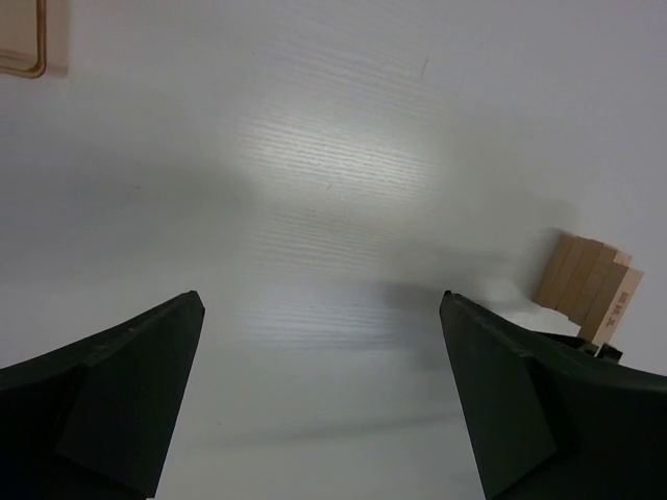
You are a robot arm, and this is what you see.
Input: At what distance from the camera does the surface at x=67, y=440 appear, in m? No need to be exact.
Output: 0.08 meters.
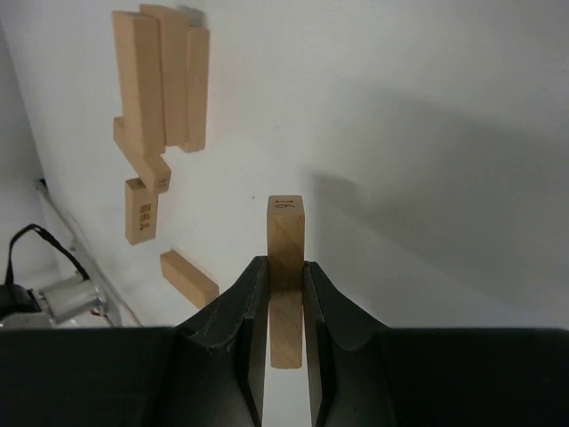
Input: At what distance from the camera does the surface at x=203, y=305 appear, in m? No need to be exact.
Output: 0.29 meters.
